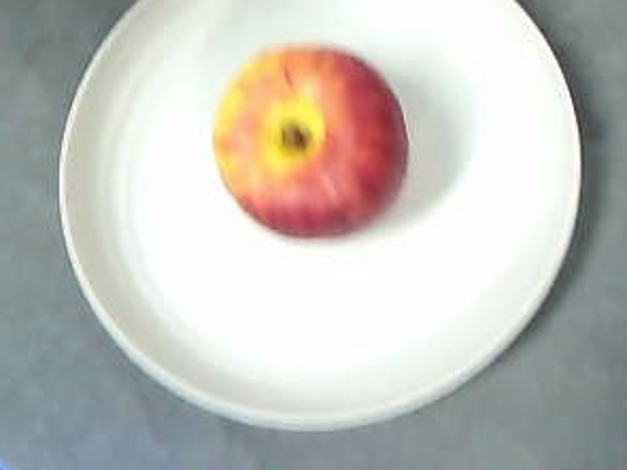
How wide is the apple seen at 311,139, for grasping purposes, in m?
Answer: Roughly 0.069 m.
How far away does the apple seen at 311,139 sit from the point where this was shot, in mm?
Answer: Roughly 334 mm.
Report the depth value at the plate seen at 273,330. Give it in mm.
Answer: Roughly 378 mm.
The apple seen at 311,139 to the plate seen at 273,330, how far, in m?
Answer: Roughly 0.081 m.
